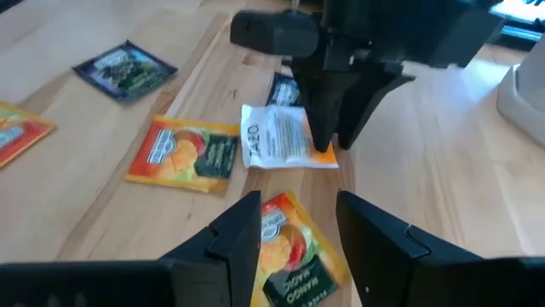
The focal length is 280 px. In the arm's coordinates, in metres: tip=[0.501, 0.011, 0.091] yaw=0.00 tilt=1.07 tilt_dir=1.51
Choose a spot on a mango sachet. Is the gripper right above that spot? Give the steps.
Mango sachet: at (289, 247)
Going straight down, the gripper lands at: (278, 273)
Error right in the picture ≈ 0.007 m
Error up in the picture ≈ 0.017 m
Picture right, in the arm's axes = (cos(yaw), sin(yaw)) = (cos(0.00), sin(0.00)) = (1.000, 0.000)
Picture up, in the arm's axes = (-sin(yaw), cos(yaw)) = (0.000, 1.000)
Move = error right * picture right + error up * picture up = 0.007 * (1.000, 0.000) + 0.017 * (0.000, 1.000) = (0.007, 0.017) m
Target = tip + move = (0.501, 0.011) + (0.007, 0.017) = (0.508, 0.028) m
Length of the move = sqrt(0.007^2 + 0.017^2) = 0.018 m
Lined up (within 0.02 m)? 0.018 < 0.02, so yes
